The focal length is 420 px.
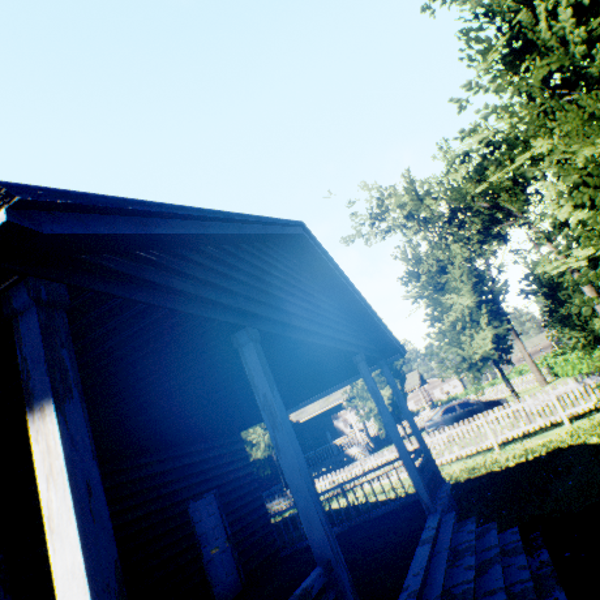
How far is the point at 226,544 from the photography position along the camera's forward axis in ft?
34.0

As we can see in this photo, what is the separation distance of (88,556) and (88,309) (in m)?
1.63

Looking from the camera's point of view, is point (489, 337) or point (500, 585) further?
point (489, 337)

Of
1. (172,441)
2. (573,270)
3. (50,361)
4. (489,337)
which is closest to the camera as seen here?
(50,361)

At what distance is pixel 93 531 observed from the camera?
2146 mm

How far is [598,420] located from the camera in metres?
14.2

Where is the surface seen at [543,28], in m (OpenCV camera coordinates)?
(2.18, -2.44, 3.50)

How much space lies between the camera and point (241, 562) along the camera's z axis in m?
10.4

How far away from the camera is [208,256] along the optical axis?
191 inches

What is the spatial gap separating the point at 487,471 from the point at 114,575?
567 inches

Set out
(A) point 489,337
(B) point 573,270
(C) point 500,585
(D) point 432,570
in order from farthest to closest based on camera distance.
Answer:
(A) point 489,337 > (B) point 573,270 > (D) point 432,570 > (C) point 500,585

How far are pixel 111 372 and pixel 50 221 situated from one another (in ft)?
8.54

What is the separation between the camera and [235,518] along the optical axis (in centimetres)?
1100

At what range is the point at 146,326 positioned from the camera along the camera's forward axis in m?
3.75

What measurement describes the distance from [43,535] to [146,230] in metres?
6.50

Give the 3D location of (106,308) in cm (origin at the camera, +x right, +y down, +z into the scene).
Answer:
(-143, 5, 320)

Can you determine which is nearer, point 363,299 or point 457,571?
point 457,571

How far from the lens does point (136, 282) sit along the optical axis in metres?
3.42

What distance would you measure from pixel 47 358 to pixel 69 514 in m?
0.81

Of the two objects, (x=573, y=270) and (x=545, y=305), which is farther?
(x=545, y=305)

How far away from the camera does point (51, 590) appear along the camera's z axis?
263 inches

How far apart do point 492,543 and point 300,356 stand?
4.34 metres

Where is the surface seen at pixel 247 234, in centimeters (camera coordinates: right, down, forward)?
(-60, -77, 482)
